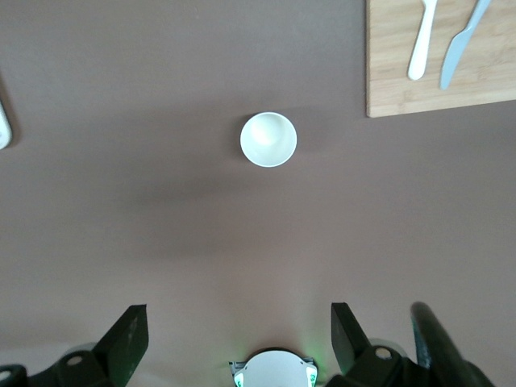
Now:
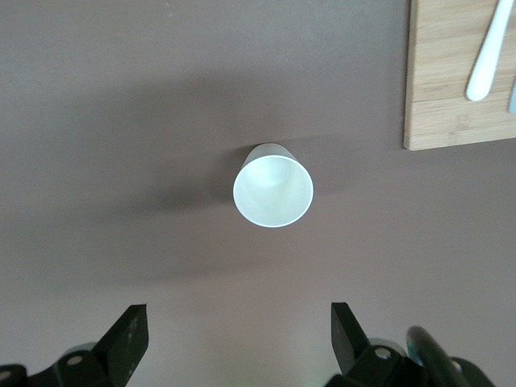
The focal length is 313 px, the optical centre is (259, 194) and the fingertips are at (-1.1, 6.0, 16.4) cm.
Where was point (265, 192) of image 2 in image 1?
[264, 149]
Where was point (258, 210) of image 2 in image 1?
[258, 156]
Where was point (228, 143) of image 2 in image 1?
[237, 112]
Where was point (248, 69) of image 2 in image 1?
[252, 56]
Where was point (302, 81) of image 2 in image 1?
[290, 65]
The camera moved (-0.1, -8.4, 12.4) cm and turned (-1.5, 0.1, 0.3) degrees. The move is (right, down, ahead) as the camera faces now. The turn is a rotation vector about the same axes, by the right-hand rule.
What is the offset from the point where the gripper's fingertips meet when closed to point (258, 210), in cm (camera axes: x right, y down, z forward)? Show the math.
Match in image 1: (258, 156)
Lens distortion: small
With the camera's turn undone = (258, 156) rotated by (1.5, -0.1, -0.3) degrees = (257, 148)
Shift in y = 148 - 210 = -62 px
Pixels from centre = 148 - 194 = -46 px
Depth = (focal length * move down - pixels from centre * move ahead) / shift = (313 * (-8.4) - (-46) * 12.4) / (-62) = (-2629.2 - (-570.4)) / (-62) = -2058.8 / (-62) = 33.2 cm
Right of the camera = (x - centre x) * depth / focal length = (258 - 259) * 33.2 / 313 = -0.1 cm
Down from the camera = (y - centre y) * depth / focal length = (210 - 194) * 33.2 / 313 = 1.7 cm
From the fingertips = (right, down, depth) - fingertips = (-0.1, 1.7, 33.2) - (-1.1, 6.0, 16.4) = (1.0, -4.3, 16.8) cm
If I closed now, would that point be between the fingertips? no
